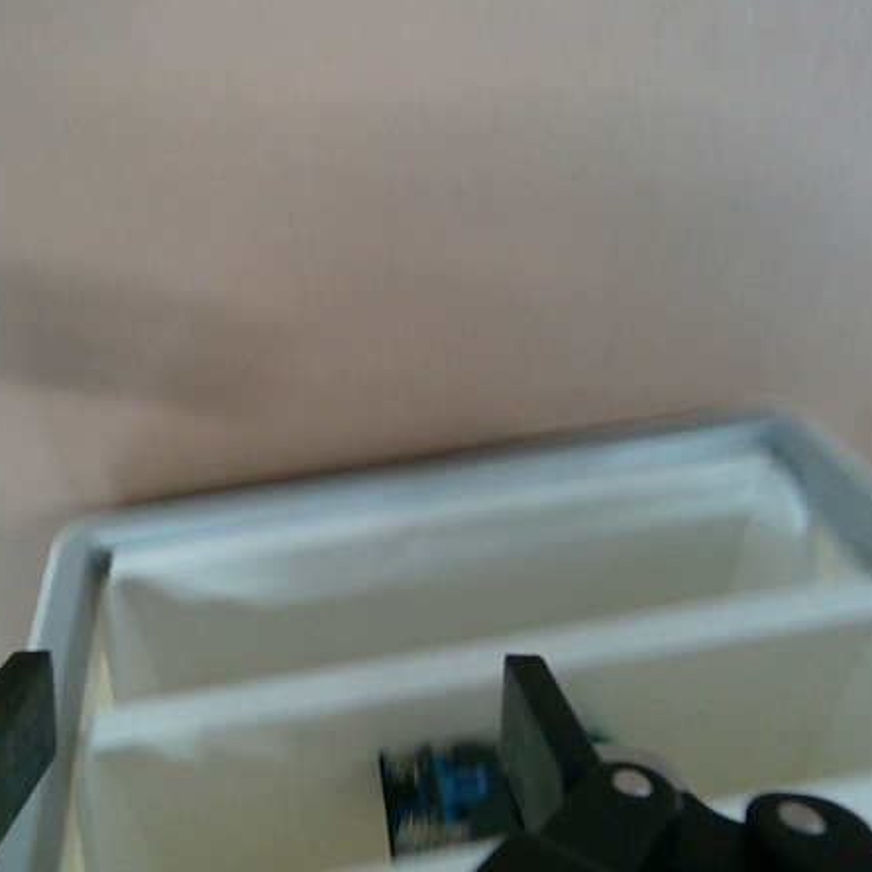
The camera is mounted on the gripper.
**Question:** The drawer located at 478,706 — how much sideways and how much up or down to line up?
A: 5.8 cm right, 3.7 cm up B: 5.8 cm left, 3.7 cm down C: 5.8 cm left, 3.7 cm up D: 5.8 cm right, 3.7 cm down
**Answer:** D

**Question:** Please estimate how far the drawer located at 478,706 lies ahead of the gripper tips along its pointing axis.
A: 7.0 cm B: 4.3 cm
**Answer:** A

